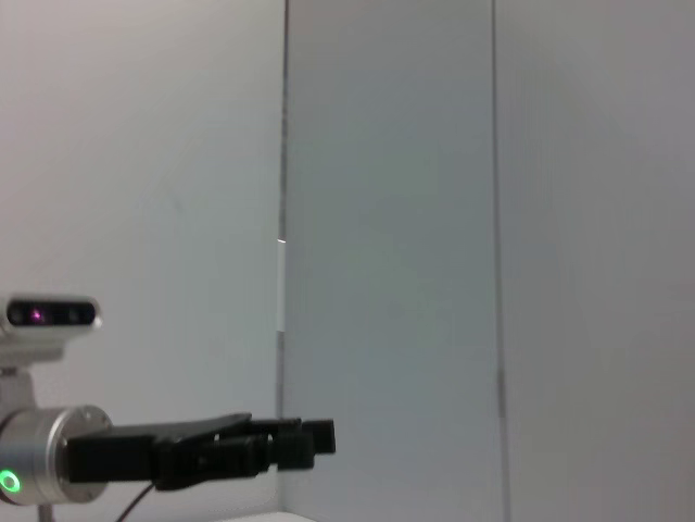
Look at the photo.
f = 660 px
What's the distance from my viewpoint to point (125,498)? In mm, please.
Approximately 899 mm.
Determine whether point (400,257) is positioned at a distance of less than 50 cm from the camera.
No.
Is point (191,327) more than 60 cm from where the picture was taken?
Yes.
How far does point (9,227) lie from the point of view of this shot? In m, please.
Approximately 0.825 m.
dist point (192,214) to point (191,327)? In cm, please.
Approximately 16.7 cm.
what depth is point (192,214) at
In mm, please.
Approximately 978 mm.
